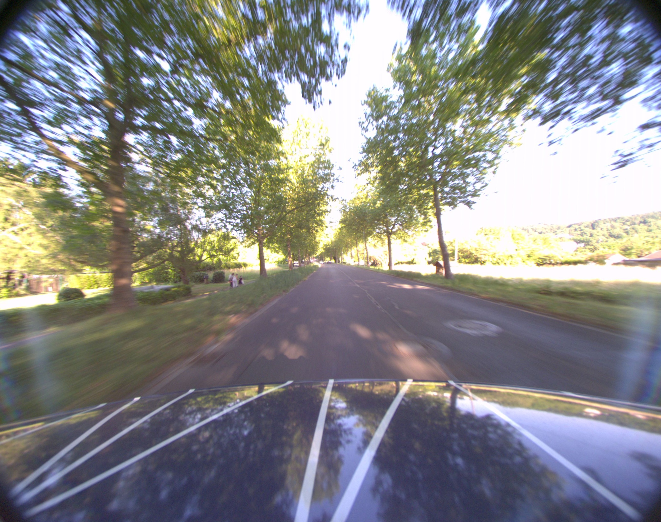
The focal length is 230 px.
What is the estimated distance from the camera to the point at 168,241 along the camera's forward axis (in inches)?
668

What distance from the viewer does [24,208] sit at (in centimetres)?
1385

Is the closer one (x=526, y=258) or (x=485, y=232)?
(x=526, y=258)

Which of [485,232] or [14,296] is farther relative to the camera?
[485,232]

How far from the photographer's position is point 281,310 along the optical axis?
26.1 feet

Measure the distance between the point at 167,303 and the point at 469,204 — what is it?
20.0m

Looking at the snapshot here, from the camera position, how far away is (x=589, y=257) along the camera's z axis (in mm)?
38085

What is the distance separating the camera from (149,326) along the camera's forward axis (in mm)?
5549

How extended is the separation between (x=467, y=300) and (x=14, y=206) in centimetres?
2646

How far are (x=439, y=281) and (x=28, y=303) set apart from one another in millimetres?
29158

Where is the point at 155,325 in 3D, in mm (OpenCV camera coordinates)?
(-4361, 1521, 5737)

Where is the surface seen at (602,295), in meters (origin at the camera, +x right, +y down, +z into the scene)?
(14.14, 1.64, 12.11)

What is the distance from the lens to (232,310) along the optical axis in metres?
7.38

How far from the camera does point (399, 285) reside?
13.9 m

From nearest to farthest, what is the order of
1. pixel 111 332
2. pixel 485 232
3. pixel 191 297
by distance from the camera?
pixel 111 332, pixel 191 297, pixel 485 232

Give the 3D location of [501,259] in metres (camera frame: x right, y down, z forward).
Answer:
(34.30, -0.76, 46.98)

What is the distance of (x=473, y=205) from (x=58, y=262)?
24.9 metres

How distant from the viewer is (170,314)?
7081 millimetres

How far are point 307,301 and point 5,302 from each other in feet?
84.4

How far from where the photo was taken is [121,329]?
5.44 m

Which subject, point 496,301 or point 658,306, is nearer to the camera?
point 496,301

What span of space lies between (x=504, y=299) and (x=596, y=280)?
51.4 ft

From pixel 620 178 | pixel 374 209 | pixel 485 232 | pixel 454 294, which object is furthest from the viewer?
pixel 485 232
